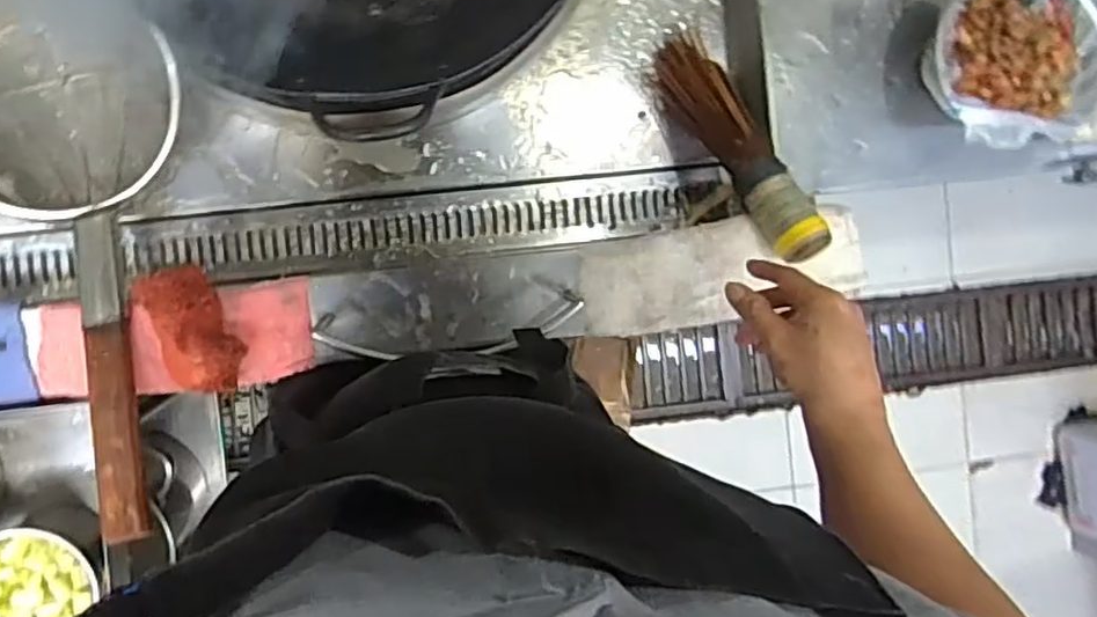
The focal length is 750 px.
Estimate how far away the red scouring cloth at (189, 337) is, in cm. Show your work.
Opposite edges: (164, 269), (222, 393)
True span across the view ≈ 11.8 cm
Span in pixels = √((222 − 164)² + (393 − 269)²) = 137 px
Distance = focal length × true span ÷ span in pixels = 750 × 11.8 ÷ 137 = 64.6 cm
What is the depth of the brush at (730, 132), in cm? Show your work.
Opposite edges: (659, 45), (819, 254)
True span across the view ≈ 26.3 cm
Span in pixels = √((819 − 659)² + (254 − 45)²) = 263 px
Distance = focal length × true span ÷ span in pixels = 750 × 26.3 ÷ 263 = 75.0 cm
